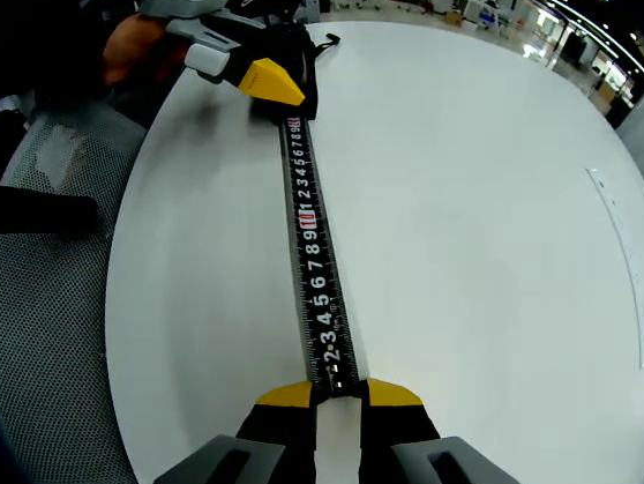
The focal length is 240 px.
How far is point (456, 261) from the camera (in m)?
0.141
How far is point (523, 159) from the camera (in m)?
0.168
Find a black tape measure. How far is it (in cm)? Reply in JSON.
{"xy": [326, 328], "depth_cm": 11.4}
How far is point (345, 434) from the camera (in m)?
0.112
